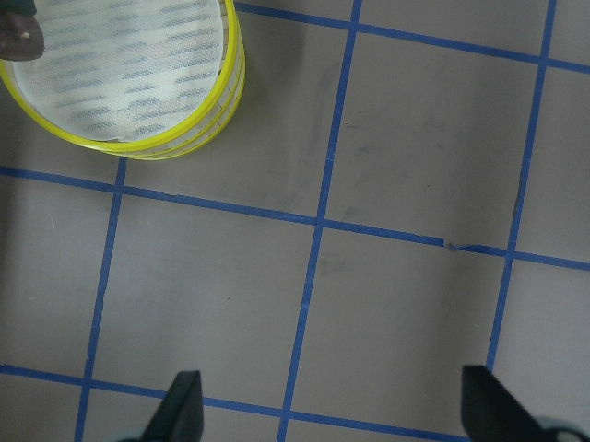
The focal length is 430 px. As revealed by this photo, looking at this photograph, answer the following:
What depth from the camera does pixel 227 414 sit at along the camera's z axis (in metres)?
0.519

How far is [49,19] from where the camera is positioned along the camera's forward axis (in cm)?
41.0

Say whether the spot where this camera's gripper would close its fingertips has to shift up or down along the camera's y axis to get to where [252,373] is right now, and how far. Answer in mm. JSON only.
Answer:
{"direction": "down", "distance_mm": 129}

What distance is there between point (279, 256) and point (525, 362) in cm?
33.2

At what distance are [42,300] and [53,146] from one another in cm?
18.5

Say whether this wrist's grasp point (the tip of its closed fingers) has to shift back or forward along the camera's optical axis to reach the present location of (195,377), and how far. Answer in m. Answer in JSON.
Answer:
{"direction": "back", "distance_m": 0.021}

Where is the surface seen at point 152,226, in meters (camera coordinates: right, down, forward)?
(-0.177, 0.011, 0.510)

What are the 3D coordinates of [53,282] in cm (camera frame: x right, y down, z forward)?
(-29.7, 7.7, 50.9)

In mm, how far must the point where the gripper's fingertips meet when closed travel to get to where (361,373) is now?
390

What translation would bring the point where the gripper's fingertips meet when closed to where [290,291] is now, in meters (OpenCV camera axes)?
(-0.023, 0.029, 0.357)

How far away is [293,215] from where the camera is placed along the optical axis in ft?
1.684

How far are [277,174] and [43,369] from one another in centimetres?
36.9

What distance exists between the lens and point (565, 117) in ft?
1.690

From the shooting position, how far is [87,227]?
508 millimetres

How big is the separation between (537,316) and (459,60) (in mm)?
328

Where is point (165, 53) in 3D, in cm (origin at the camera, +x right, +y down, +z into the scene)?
(-13.2, -16.1, 41.6)

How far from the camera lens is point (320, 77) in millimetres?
508

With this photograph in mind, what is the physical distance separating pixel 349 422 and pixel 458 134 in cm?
37.5

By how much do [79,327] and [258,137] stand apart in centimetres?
31.4

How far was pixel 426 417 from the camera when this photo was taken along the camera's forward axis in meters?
0.525

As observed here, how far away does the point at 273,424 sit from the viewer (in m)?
0.521

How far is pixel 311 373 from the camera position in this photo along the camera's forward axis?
520 millimetres
